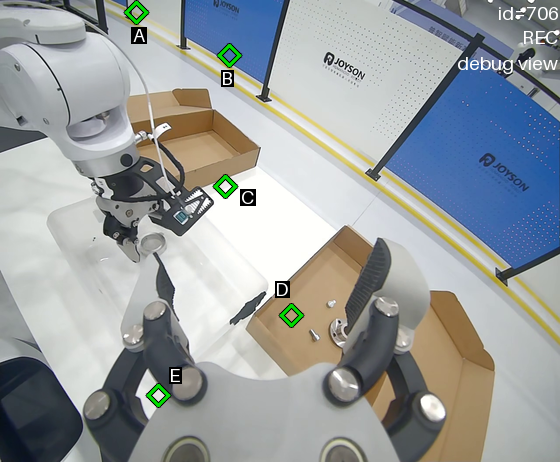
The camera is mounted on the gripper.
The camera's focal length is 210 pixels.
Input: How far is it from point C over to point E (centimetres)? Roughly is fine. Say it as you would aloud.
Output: Forty-four centimetres.
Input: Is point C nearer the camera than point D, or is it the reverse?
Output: Point D.
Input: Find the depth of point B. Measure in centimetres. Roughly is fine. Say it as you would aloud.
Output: Two hundred twenty-eight centimetres.
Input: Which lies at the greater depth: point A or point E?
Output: Point A.
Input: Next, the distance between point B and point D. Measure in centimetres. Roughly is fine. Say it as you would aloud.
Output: Two hundred ninety-three centimetres.
